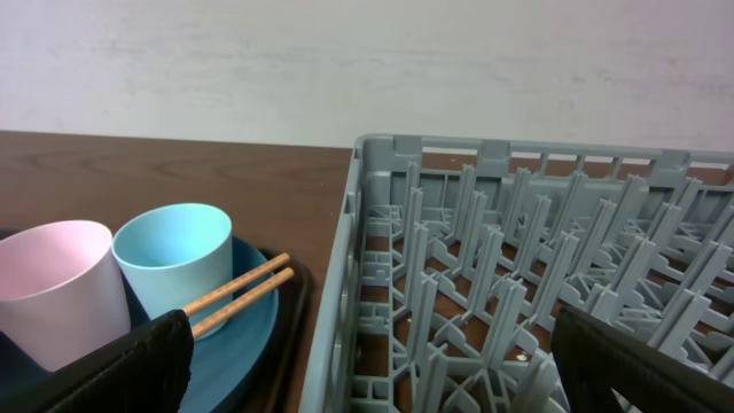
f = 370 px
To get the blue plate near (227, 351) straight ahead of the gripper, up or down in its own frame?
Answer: Go down.
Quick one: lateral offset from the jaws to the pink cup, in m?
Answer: 0.177 metres left, roughly.
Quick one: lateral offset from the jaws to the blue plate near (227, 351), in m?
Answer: 0.101 metres left, roughly.
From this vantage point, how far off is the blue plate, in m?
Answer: It's roughly 0.272 metres from the lens.
